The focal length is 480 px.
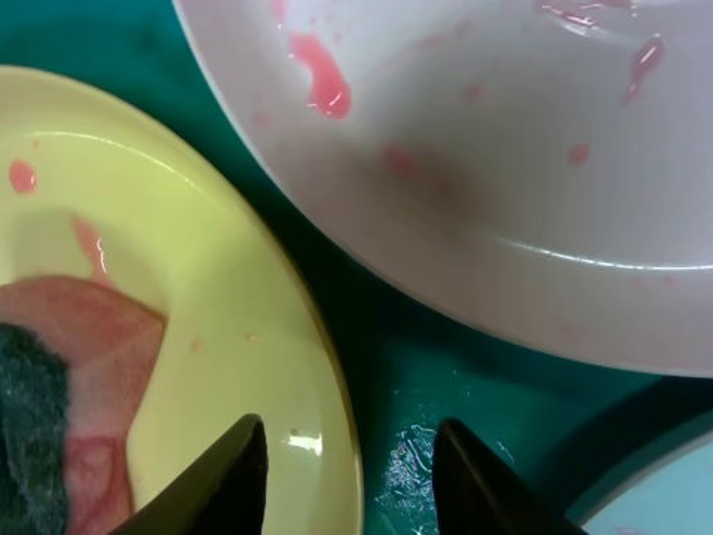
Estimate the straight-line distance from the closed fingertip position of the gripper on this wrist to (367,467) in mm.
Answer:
40

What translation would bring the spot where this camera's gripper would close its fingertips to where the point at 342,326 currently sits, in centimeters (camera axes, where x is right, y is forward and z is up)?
(-0.2, 3.0, 1.9)

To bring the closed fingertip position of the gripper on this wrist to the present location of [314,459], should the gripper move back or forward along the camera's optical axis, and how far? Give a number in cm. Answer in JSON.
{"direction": "forward", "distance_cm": 3.5}

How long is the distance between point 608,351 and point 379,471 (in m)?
0.068

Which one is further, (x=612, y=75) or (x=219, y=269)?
(x=219, y=269)

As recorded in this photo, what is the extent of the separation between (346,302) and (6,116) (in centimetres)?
10.6

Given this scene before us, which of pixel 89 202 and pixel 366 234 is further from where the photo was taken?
pixel 89 202

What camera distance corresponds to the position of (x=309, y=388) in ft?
0.416

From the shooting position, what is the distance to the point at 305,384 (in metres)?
0.127

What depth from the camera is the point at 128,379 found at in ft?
0.424

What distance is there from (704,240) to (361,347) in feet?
0.256

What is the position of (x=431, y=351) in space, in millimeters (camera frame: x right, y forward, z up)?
(19, 120, -21)

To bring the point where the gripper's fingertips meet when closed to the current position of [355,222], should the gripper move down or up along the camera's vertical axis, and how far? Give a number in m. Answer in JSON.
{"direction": "up", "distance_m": 0.044}

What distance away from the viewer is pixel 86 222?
0.441ft

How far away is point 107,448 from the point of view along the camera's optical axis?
13.6 centimetres

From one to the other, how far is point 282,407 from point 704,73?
121mm

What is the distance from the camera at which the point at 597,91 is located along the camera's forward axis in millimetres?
98

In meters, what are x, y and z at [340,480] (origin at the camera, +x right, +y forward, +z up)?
(-0.004, 0.125, -0.055)

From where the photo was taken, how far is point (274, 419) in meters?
0.131

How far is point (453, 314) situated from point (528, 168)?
0.037 m

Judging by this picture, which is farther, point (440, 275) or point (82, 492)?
point (82, 492)

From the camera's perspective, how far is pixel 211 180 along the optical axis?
0.381ft

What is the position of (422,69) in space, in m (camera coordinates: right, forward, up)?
(0.014, 0.104, 0.043)

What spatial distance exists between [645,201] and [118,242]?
131 mm

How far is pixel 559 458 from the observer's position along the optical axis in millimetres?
117
